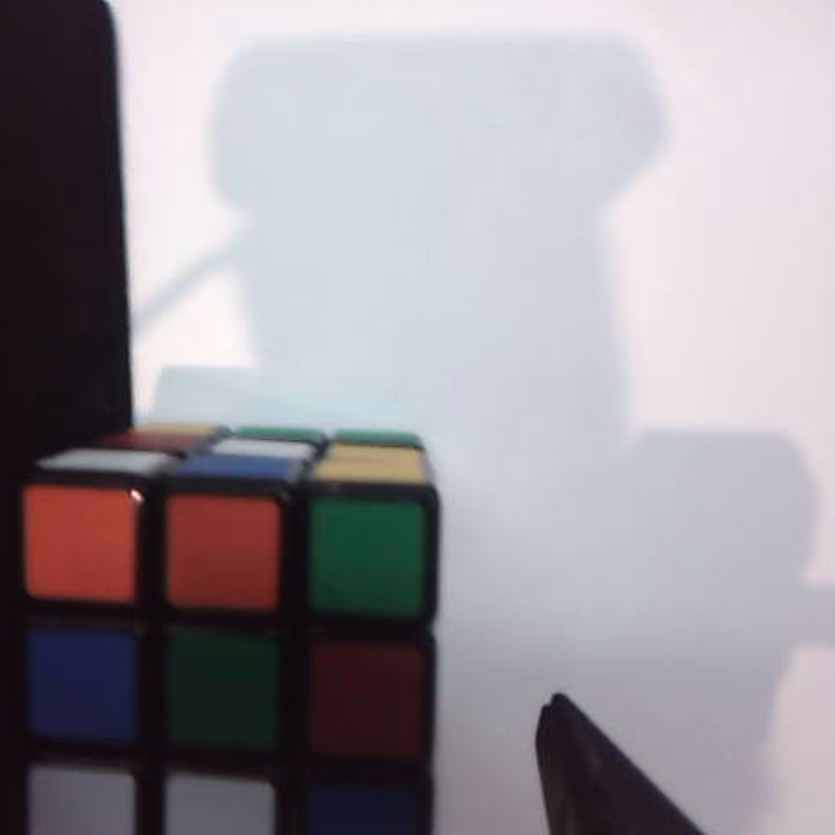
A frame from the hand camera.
For alignment with the cube at (371,688), what lateral step should the arm take?
=> Probably 15 millimeters right.
Distance from the jaw tips to the cube at (371,688) along the approach axis?
=> Around 8 millimeters forward.
